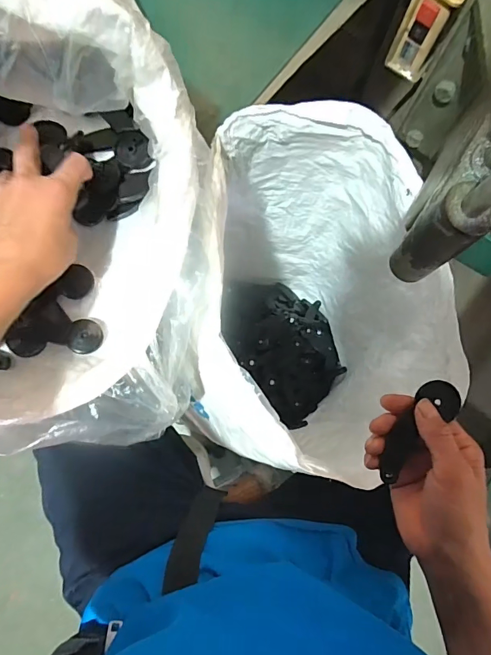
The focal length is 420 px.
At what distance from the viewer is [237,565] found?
0.378 metres

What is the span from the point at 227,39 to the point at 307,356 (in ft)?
1.856

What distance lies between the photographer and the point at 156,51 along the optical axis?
0.324 meters

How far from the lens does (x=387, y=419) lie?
324 millimetres

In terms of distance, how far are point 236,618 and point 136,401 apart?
205 mm

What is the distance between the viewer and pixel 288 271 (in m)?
0.850

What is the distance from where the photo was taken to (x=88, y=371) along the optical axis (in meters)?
0.397

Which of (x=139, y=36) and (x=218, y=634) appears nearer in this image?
(x=218, y=634)

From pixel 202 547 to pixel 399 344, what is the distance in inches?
14.59

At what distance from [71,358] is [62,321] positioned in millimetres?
39

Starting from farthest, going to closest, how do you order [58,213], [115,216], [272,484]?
[272,484] > [115,216] > [58,213]

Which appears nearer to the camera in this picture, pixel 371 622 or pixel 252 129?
pixel 371 622

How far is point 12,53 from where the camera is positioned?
0.276 m

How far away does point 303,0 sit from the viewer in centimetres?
48.1

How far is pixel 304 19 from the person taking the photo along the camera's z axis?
1.580ft

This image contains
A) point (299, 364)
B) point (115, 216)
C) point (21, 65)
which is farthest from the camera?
point (299, 364)

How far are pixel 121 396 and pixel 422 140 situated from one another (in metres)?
0.448

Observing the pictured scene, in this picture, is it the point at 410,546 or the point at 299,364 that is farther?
the point at 299,364

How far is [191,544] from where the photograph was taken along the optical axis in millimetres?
409

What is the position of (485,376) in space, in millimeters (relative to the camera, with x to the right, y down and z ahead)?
(852, 179, 1443)

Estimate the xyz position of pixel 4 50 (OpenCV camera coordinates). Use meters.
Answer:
(-0.142, -0.161, 0.273)

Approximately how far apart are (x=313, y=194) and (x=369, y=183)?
100 mm

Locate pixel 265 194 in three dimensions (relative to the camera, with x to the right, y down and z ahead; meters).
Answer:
(0.030, -0.187, 0.623)
